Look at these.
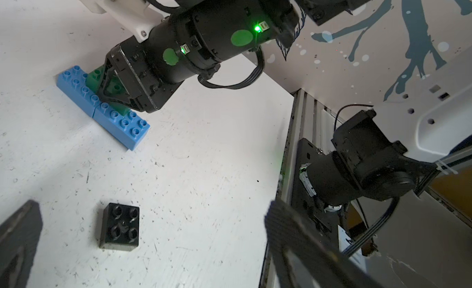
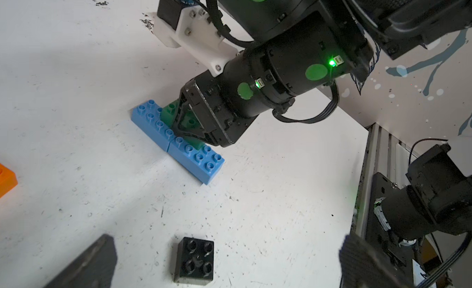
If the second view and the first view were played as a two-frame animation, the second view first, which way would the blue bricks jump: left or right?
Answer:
Left
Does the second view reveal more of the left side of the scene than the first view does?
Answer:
Yes
